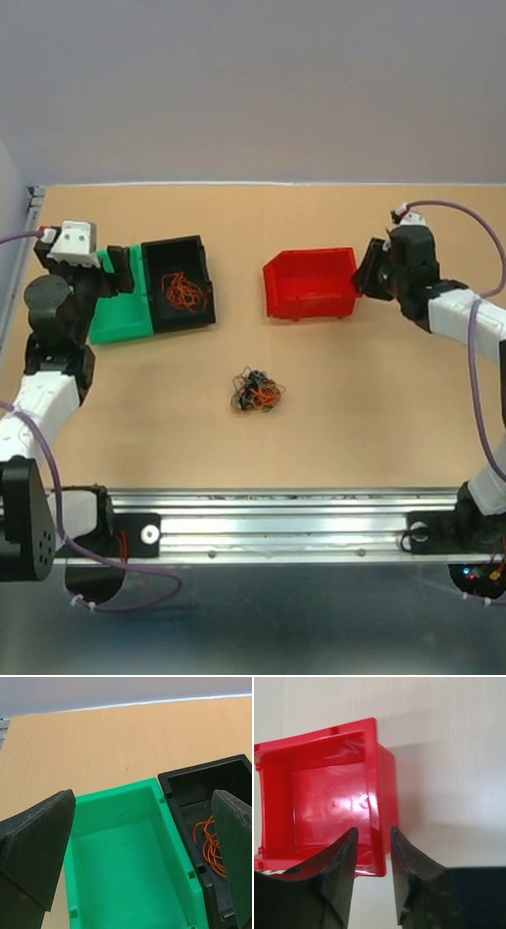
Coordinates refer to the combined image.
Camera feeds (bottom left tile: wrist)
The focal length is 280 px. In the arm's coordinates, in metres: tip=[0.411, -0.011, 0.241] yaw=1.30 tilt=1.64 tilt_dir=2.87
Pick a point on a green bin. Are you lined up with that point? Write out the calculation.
Green bin: pixel (122, 862)
Going straight down, the gripper lands at: (156, 916)
Error right in the image ≈ -0.041 m
Error up in the image ≈ 0.061 m
Image right, in the arm's axes = (cos(yaw), sin(yaw)) = (cos(1.30), sin(1.30)) = (0.267, 0.964)
Image up, in the arm's axes = (-sin(yaw), cos(yaw)) = (-0.964, 0.267)
Move = error right × image right + error up × image up = -0.041 × (0.267, 0.964) + 0.061 × (-0.964, 0.267) = (-0.070, -0.023) m
Goal = tip + move = (0.411, -0.011) + (-0.070, -0.023) = (0.341, -0.034) m
Length of the move = √((-0.070)² + (-0.023)²) = 0.074 m
Lined up (within 0.02 m)? 0.074 ≥ 0.02, so no
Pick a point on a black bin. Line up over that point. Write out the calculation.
Black bin: pixel (209, 778)
Going straight down, the gripper lands at: (156, 916)
Error right in the image ≈ 0.072 m
Error up in the image ≈ 0.144 m
Image right, in the arm's axes = (cos(yaw), sin(yaw)) = (cos(1.30), sin(1.30)) = (0.267, 0.964)
Image up, in the arm's axes = (-sin(yaw), cos(yaw)) = (-0.964, 0.267)
Move = error right × image right + error up × image up = 0.072 × (0.267, 0.964) + 0.144 × (-0.964, 0.267) = (-0.120, 0.108) m
Goal = tip + move = (0.411, -0.011) + (-0.120, 0.108) = (0.291, 0.097) m
Length of the move = √((-0.120)² + 0.108²) = 0.161 m
Lined up already (within 0.02 m)? 0.161 ≥ 0.02, so no
